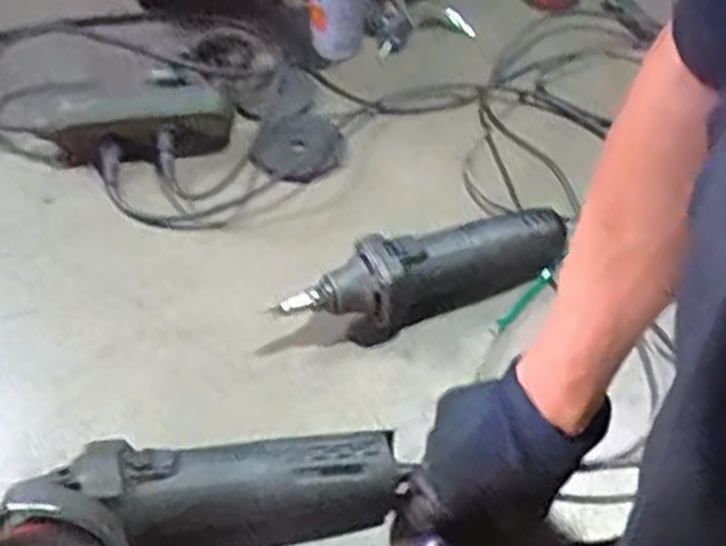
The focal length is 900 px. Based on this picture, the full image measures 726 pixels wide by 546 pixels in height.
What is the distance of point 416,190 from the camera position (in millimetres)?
893

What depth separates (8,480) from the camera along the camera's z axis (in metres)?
0.689

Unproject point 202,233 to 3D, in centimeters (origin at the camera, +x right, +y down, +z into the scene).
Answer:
(-15.0, -3.7, 85.1)

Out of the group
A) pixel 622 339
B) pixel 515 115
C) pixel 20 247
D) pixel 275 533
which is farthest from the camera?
pixel 515 115

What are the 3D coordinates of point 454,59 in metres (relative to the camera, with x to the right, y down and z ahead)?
(0.105, -0.246, 1.026)

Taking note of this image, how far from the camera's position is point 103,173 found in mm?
900

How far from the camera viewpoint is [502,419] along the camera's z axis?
1.888 feet

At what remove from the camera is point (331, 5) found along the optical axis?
0.966 m

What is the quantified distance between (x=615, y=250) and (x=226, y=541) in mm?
341

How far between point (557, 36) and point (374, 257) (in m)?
0.447

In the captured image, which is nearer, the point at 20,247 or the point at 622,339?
the point at 622,339

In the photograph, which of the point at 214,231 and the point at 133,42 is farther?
the point at 133,42

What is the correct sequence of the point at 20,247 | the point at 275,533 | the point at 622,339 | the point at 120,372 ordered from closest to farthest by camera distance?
1. the point at 622,339
2. the point at 275,533
3. the point at 120,372
4. the point at 20,247

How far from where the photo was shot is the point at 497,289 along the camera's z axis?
0.791 m

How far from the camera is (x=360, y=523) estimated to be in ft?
2.134

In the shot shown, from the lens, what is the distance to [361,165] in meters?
0.917

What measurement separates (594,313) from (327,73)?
0.588 metres

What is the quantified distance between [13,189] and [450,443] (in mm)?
527

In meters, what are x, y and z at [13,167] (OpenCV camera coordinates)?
(-0.339, -0.102, 0.896)

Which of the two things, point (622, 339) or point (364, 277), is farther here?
point (364, 277)

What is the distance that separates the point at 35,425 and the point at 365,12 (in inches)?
22.61

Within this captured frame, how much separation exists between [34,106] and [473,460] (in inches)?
24.36

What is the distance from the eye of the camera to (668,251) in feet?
1.558
